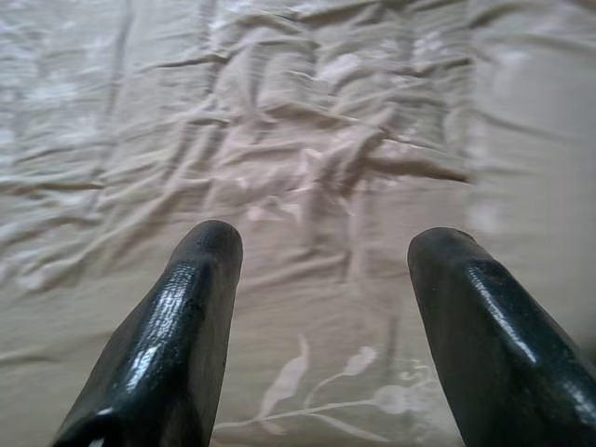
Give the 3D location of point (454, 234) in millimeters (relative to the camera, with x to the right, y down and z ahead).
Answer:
(41, 3, 95)

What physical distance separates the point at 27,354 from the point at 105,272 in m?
0.099

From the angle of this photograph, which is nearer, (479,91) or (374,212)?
(374,212)

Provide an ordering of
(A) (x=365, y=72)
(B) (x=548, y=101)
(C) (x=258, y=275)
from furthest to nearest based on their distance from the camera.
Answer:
(A) (x=365, y=72), (B) (x=548, y=101), (C) (x=258, y=275)

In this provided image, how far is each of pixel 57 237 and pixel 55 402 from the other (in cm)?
17.7

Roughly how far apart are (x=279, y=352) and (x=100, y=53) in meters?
0.548

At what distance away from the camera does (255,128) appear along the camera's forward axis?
47.2 centimetres

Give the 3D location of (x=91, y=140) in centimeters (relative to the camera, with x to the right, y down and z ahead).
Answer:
(-27.2, -11.0, 49.1)

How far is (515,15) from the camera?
458mm

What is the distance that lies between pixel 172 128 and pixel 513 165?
414 mm

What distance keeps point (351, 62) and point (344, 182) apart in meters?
0.213

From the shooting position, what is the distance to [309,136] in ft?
1.487

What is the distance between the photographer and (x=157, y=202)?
42.7cm

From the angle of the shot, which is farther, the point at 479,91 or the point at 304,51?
the point at 304,51

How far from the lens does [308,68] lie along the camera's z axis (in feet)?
1.722

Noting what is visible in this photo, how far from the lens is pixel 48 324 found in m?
0.365

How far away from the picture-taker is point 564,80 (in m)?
0.400

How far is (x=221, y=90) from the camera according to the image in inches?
20.28

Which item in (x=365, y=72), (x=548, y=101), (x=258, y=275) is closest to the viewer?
(x=258, y=275)

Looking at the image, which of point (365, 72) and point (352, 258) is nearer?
point (352, 258)

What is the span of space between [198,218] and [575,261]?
1.234 feet

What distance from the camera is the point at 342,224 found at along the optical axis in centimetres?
39.2

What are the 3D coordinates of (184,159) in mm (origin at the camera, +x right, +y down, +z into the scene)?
(-137, -78, 457)
